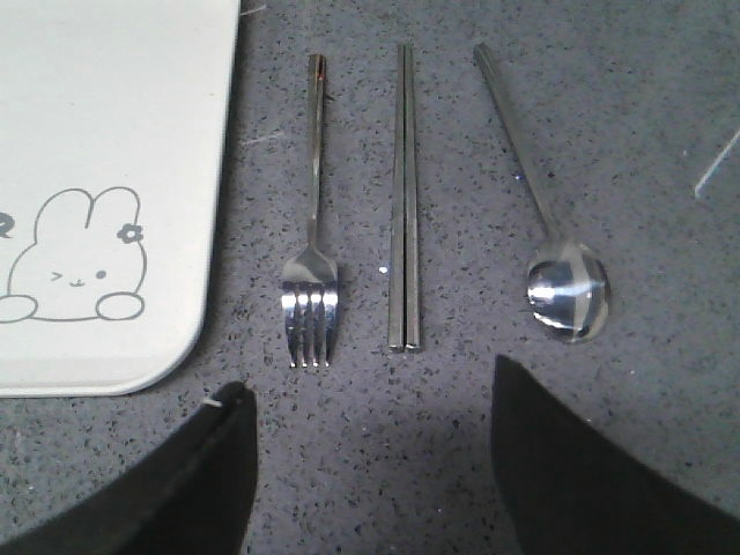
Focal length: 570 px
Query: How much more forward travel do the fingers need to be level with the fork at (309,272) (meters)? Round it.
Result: 0.14 meters
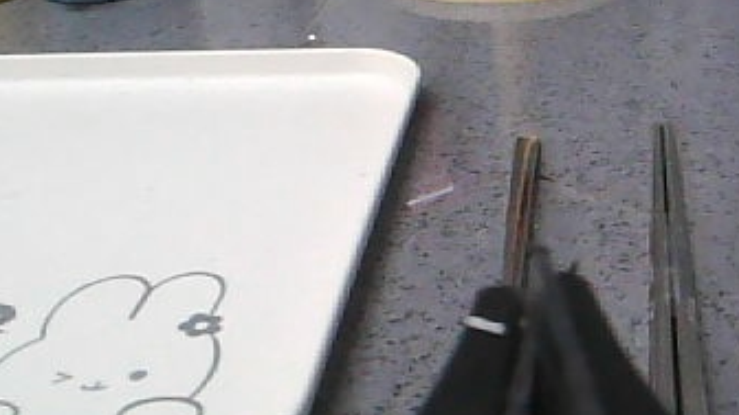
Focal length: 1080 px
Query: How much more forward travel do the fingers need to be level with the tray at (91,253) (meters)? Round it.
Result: 0.20 meters
